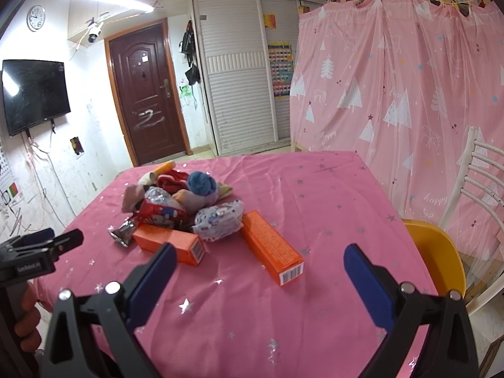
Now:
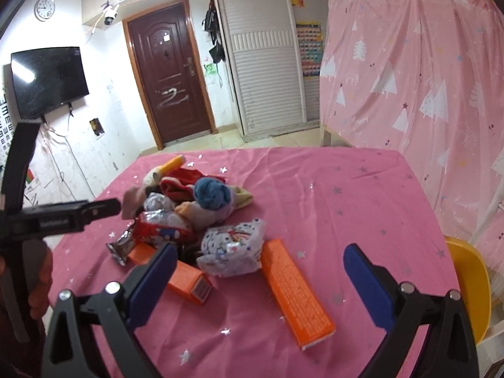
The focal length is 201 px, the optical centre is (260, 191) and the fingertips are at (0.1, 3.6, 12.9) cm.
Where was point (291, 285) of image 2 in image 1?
[266, 235]
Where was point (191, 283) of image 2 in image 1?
[189, 244]
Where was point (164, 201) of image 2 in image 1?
[162, 192]
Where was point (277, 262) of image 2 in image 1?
[254, 223]
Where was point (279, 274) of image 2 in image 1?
[256, 230]
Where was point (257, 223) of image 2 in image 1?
[237, 202]
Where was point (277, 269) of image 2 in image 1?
[255, 228]
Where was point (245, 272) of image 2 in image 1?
[231, 232]
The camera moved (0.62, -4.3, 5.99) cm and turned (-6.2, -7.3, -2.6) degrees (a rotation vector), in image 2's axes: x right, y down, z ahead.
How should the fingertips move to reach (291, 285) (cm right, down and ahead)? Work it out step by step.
In image 1: (266, 235)
Lens distortion: too large to triangulate
Depth ≈ 12.9 cm
Right of the camera ≈ 2.2 cm
Down from the camera ≈ 6.6 cm
Offset = (right, down, depth) − fingertips = (2.2, 6.6, 12.9) − (0.1, 3.6, 12.9) = (2.1, 3.0, 0.0) cm
Between the fingers? no
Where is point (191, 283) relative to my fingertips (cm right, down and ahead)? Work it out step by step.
In image 1: (189, 244)
Lens distortion: too large to triangulate
Depth ≈ 13.8 cm
Right of the camera ≈ -5.3 cm
Down from the camera ≈ 7.2 cm
Offset = (right, down, depth) − fingertips = (-5.3, 7.2, 13.8) − (0.1, 3.6, 12.9) = (-5.4, 3.6, 0.9) cm
Between the fingers? no
